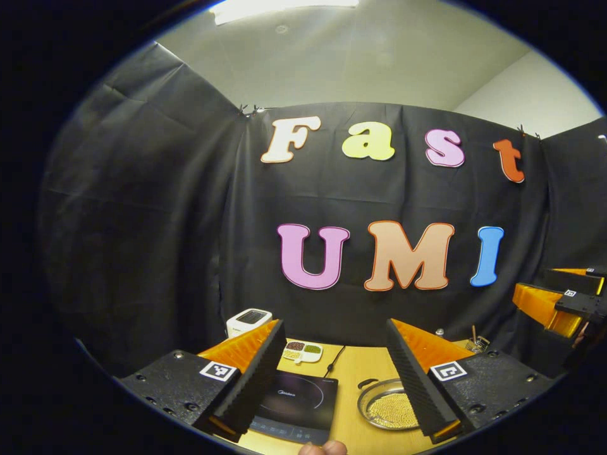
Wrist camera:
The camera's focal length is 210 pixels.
### Distance of the white sectioned dish from the lens in m? Tell me briefly. If it isn't there, say "not visible".
About 0.666m from the camera.

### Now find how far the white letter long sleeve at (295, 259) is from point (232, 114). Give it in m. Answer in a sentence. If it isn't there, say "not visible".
not visible

